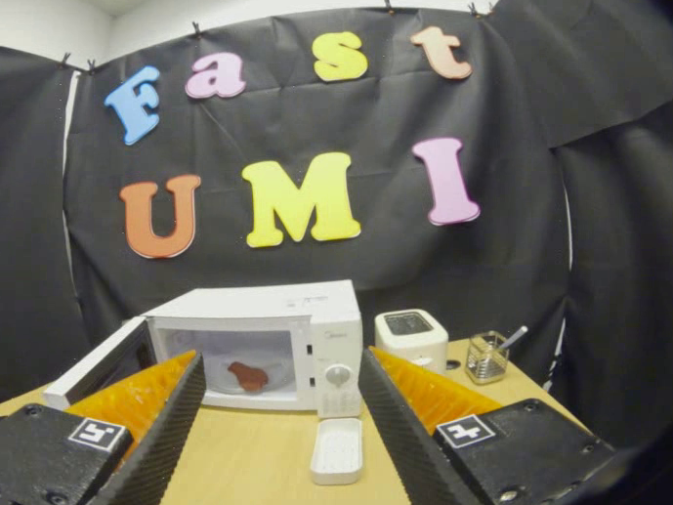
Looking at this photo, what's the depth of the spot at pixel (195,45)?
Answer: Maybe 35.2 in.
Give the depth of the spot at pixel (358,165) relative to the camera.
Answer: The camera is 37.5 in from the spot at pixel (358,165).
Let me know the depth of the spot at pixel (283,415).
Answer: Its depth is about 21.6 in.
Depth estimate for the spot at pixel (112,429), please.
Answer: About 2.4 in from the camera.
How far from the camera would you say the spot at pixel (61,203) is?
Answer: It's roughly 31.0 in from the lens.
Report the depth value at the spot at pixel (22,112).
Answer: It's roughly 25.5 in from the lens.
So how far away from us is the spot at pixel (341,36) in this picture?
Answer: Maybe 35.7 in.
